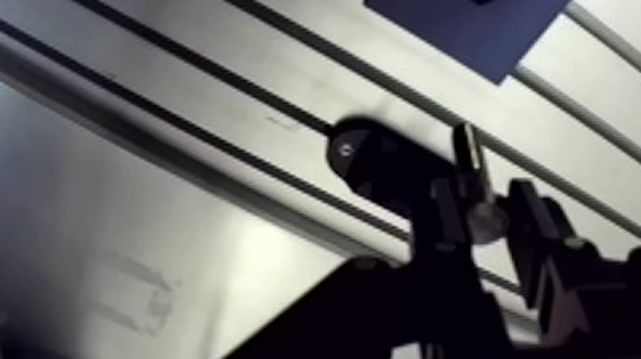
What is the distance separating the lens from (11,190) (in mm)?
442

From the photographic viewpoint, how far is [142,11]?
13.67 inches

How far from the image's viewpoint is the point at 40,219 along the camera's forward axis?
0.457m

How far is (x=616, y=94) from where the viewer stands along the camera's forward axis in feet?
1.119

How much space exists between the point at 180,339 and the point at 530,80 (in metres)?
0.372

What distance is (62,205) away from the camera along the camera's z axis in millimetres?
443

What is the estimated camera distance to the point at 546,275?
5.27 inches

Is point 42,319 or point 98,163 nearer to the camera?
point 98,163

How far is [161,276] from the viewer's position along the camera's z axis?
1.574ft

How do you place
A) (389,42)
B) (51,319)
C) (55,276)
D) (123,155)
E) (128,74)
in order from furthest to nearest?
(51,319) > (55,276) > (123,155) > (128,74) > (389,42)

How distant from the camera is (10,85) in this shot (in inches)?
14.84

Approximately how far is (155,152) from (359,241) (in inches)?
6.26

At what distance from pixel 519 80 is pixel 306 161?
146 mm

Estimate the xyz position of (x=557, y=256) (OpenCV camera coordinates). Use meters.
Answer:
(0.053, 0.018, 0.130)

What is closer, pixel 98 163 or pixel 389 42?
pixel 389 42

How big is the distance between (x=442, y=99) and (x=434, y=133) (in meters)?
0.026

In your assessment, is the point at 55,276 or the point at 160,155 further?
the point at 55,276

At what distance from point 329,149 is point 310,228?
0.253 ft

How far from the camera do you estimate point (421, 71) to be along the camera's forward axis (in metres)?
0.350

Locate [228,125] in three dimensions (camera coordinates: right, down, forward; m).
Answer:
(-0.059, -0.035, 0.392)

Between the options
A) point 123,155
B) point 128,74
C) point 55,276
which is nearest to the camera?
point 128,74

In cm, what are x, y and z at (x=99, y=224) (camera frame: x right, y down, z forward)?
(-17.0, 3.6, 45.0)

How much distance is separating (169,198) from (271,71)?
4.93 inches
